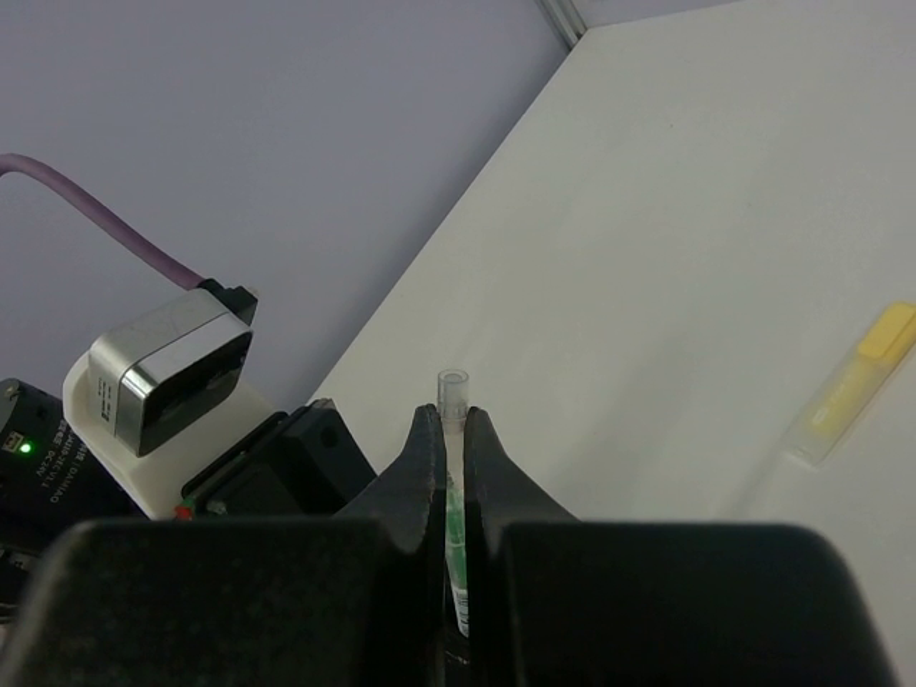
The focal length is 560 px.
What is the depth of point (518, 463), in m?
0.480
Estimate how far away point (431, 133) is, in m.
0.764
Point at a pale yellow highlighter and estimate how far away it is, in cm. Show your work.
Location: (869, 364)
Edges: (836, 368), (871, 397)
Apparent span = sqrt((871 - 836)**2 + (397 - 368)**2) = 45 px
True span ~ 2.6 cm
Depth = focal length * true span / apparent span = 560 * 2.6 / 45 = 32.4 cm
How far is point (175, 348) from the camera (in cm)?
16.4
